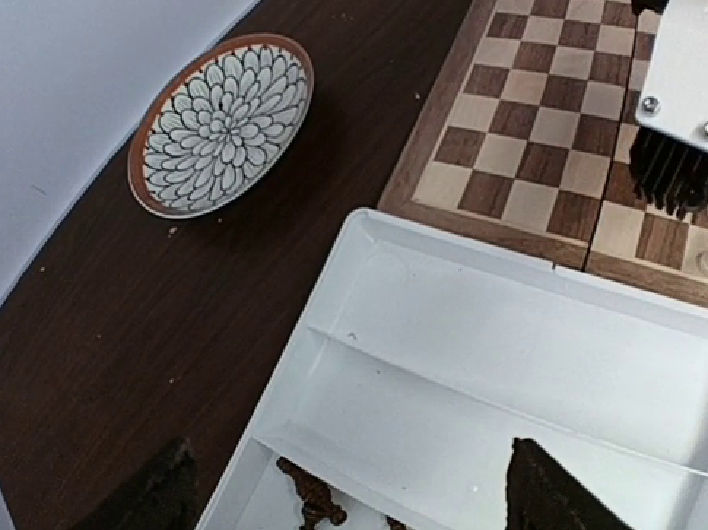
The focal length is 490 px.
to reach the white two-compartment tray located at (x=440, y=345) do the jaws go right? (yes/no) Yes
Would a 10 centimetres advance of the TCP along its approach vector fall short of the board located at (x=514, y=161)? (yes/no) Yes
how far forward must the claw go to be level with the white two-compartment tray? Around 17.4 centimetres
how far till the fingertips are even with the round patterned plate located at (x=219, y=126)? Around 39.4 centimetres
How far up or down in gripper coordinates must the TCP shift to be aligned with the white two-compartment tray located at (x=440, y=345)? 11.0 centimetres down
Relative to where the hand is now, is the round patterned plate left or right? Left
